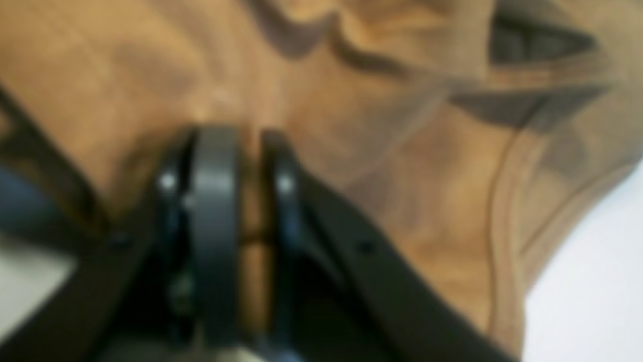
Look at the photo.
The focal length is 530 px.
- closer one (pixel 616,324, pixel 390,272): pixel 390,272
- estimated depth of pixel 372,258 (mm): 80
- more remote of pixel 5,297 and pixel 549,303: pixel 549,303
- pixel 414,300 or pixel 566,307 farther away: pixel 566,307
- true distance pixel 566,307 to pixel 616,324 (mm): 18
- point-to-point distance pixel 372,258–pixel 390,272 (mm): 4
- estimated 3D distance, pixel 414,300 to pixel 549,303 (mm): 105
